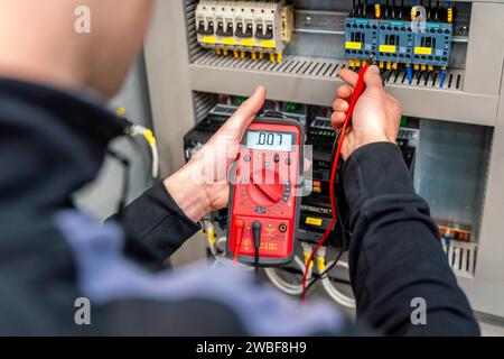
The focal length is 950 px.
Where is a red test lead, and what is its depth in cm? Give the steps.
Pixel: (334, 169)
Opposite edges: (302, 302), (367, 64)
Size in pixels = sqrt((367 - 302)**2 + (302 - 64)**2) = 247 px
True size ~ 32.8 cm
Depth = focal length * true size / size in pixels = 950 * 32.8 / 247 = 126.2 cm
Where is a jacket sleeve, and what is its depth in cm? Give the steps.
Pixel: (399, 250)
Opposite edges: (361, 149), (428, 333)
Size in pixels = sqrt((428 - 361)**2 + (333 - 149)**2) = 196 px
True size ~ 21.3 cm
Depth = focal length * true size / size in pixels = 950 * 21.3 / 196 = 103.2 cm
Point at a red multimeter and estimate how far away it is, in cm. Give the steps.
Pixel: (267, 193)
Opposite edges: (257, 266), (276, 118)
Size in pixels = sqrt((276 - 257)**2 + (266 - 118)**2) = 149 px
True size ~ 20.1 cm
Depth = focal length * true size / size in pixels = 950 * 20.1 / 149 = 128.2 cm
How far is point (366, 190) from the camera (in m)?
1.128
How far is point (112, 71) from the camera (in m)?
0.855
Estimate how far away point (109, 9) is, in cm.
83.7
